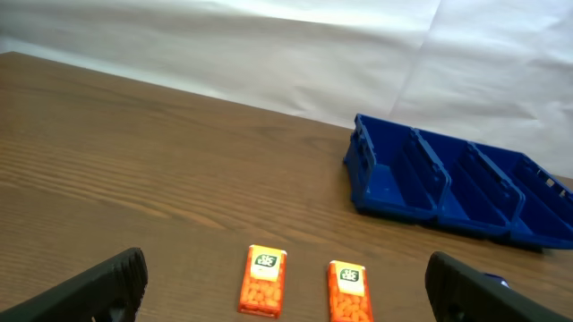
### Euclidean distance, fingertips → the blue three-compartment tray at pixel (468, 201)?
About 44 cm

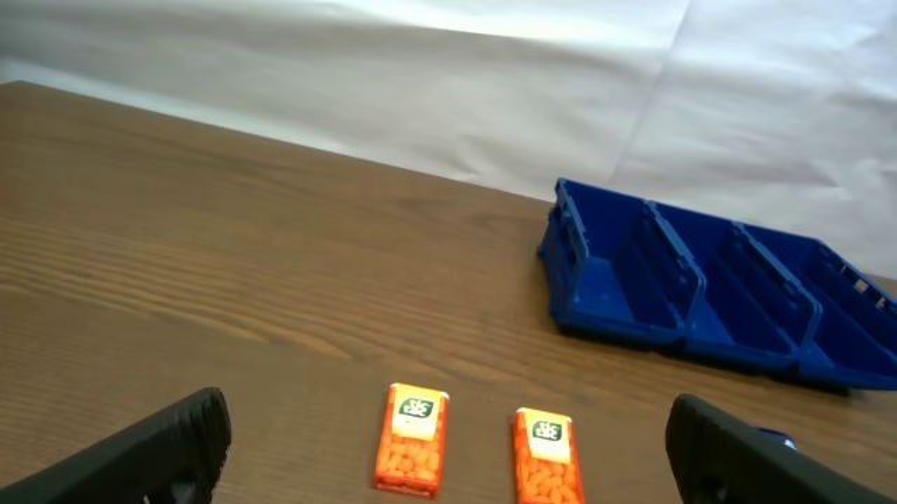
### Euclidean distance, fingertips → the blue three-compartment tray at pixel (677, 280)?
About 34 cm

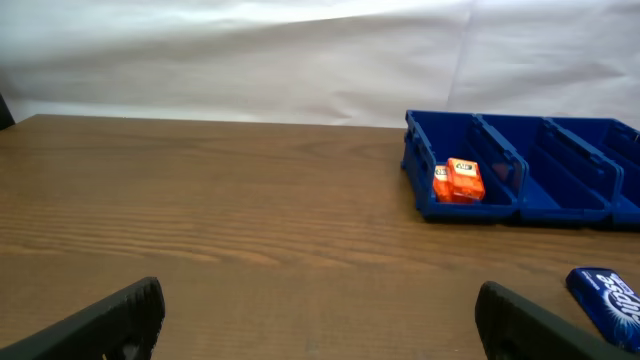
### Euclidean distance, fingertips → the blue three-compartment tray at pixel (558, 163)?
About 44 cm

